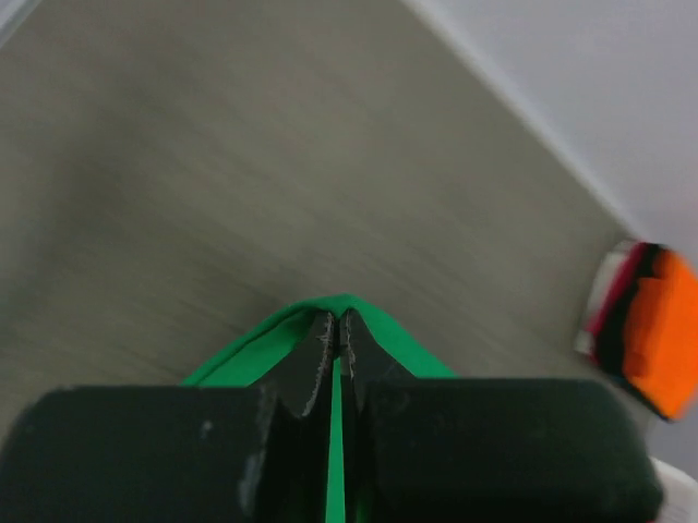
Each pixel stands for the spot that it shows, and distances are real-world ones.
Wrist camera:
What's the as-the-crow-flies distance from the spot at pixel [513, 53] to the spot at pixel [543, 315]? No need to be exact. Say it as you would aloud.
Four hundred eleven millimetres
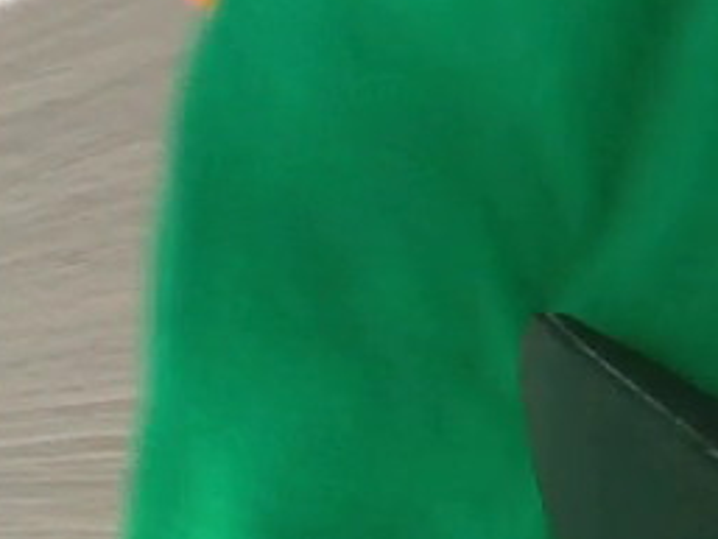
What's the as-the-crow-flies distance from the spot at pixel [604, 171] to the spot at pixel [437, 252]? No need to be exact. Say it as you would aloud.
Twenty-eight millimetres
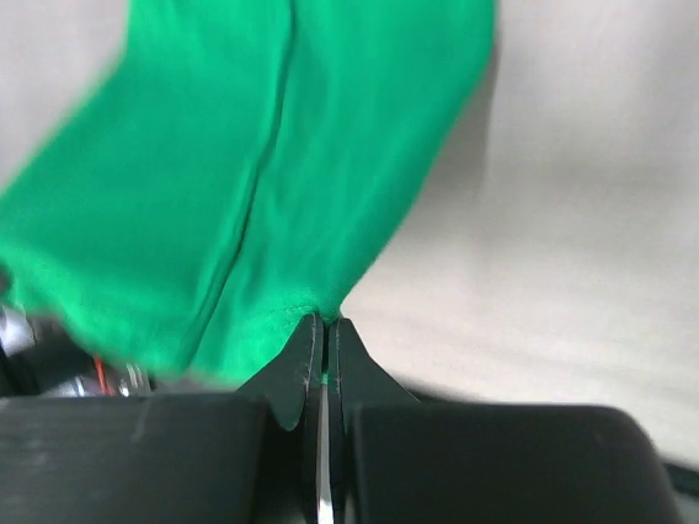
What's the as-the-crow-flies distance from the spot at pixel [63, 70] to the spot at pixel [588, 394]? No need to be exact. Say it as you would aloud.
Four hundred nineteen millimetres
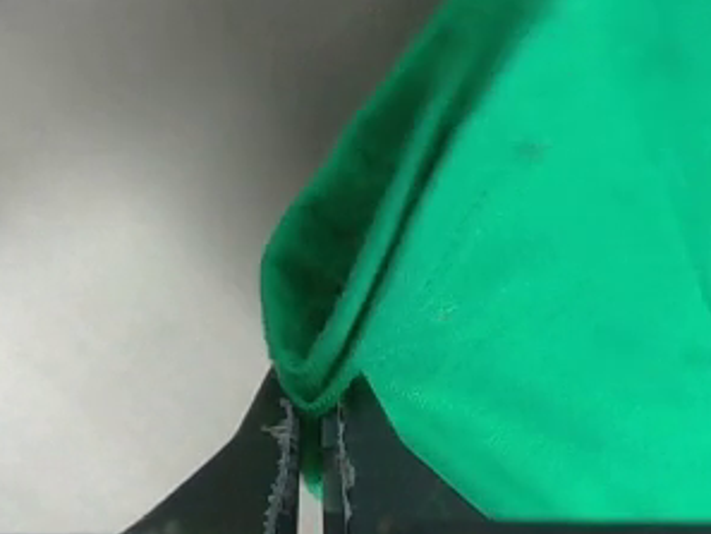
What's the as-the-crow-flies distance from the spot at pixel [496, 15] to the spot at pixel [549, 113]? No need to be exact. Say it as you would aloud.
Thirty-one millimetres
